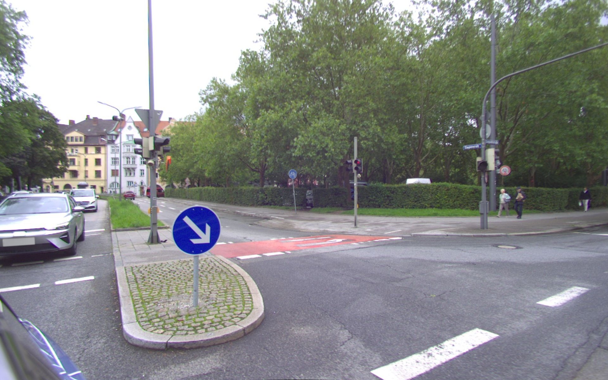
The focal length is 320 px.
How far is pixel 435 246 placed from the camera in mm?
9248

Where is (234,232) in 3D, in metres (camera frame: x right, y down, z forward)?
(-2.56, 1.69, 12.48)

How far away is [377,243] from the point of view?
983 cm

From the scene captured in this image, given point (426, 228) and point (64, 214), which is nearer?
point (64, 214)

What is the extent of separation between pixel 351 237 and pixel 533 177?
36947 millimetres

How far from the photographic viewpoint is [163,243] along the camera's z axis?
9.37 metres

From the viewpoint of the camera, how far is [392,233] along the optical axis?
12.1m

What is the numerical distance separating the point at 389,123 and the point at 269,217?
10901 mm

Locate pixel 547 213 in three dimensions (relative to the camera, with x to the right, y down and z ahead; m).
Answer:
(16.93, 1.65, 21.54)

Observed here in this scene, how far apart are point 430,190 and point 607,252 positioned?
45.5 feet

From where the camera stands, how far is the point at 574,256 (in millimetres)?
7485

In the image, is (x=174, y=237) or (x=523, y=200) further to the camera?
(x=523, y=200)

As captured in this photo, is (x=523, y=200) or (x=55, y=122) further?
(x=55, y=122)

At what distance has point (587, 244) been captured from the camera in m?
9.31

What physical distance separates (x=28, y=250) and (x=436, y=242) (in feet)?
35.3

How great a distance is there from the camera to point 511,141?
26721 millimetres

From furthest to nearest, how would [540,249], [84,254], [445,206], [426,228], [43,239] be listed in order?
1. [445,206]
2. [426,228]
3. [540,249]
4. [84,254]
5. [43,239]

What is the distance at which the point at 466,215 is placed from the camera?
17.8 meters

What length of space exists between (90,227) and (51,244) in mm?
8082

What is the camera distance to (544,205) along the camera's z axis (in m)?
22.0

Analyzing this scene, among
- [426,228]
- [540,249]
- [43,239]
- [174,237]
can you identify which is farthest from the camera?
[426,228]

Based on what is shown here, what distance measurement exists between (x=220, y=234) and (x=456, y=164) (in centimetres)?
5195

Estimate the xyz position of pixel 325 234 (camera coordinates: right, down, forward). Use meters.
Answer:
(0.99, 1.71, 12.13)
